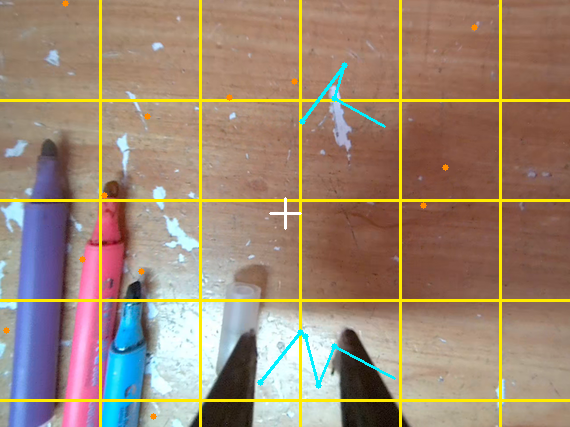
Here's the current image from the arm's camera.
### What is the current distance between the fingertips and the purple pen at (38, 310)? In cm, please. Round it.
12 cm

